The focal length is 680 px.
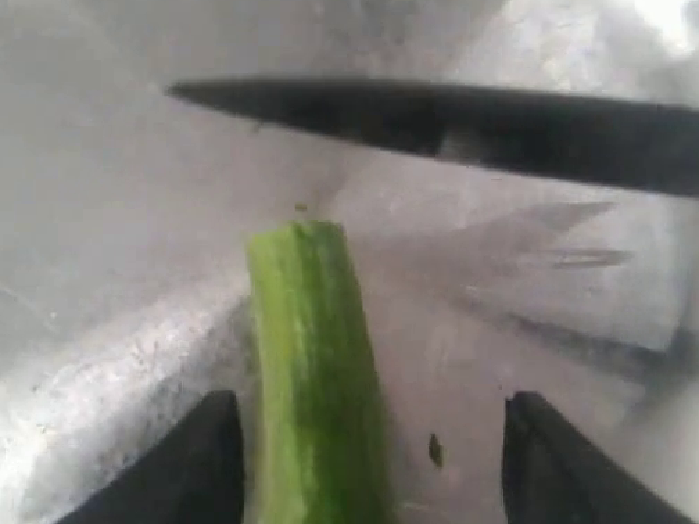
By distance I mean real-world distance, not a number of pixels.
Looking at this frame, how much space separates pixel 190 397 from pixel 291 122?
0.070 meters

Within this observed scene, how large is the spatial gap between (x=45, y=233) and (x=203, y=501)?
0.085 metres

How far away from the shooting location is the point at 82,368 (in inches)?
5.96

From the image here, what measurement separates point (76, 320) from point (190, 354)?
2.5cm

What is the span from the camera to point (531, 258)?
0.179 metres

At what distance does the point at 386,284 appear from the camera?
168 mm

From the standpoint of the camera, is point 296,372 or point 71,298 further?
point 71,298

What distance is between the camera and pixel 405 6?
0.593ft

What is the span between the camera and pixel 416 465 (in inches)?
6.50

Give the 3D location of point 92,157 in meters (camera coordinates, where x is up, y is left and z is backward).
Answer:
(0.024, 0.058, -0.157)

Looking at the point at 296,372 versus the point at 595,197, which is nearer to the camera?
the point at 296,372

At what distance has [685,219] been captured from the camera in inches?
7.28

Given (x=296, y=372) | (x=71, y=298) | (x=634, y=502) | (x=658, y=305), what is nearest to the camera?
(x=634, y=502)

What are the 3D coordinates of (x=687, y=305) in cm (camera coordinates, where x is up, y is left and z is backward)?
(-1.2, -9.1, -18.4)

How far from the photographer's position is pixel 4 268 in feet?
0.493

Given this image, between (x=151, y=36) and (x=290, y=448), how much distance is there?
10.5cm

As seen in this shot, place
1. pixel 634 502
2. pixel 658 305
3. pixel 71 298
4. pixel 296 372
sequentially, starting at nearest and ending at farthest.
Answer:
pixel 634 502, pixel 296 372, pixel 71 298, pixel 658 305

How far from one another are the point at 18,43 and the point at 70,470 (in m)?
0.096

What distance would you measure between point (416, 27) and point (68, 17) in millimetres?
85

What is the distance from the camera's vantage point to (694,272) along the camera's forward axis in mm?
184

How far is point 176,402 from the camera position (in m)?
0.157

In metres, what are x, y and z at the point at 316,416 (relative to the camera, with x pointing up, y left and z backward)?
(-0.027, 0.006, -0.117)
